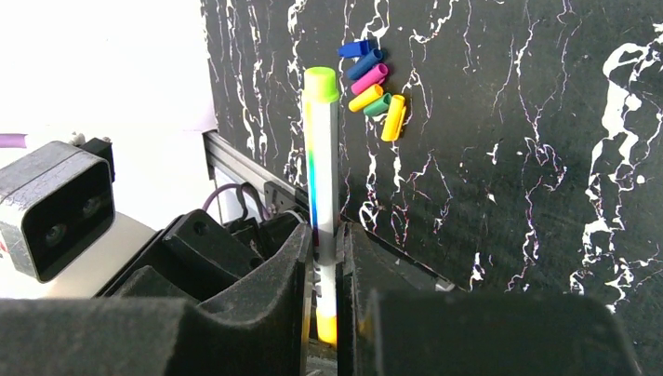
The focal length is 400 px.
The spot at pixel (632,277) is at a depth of 23.5 cm.
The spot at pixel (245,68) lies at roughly 54.9 cm from the camera.
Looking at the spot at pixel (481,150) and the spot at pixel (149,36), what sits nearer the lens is the spot at pixel (481,150).
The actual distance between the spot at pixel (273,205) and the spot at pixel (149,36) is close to 31.2 cm.
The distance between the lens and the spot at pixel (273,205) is 59.6 cm.
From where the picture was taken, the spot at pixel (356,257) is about 10.7 cm away.
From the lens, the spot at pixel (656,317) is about 23.0 cm away.
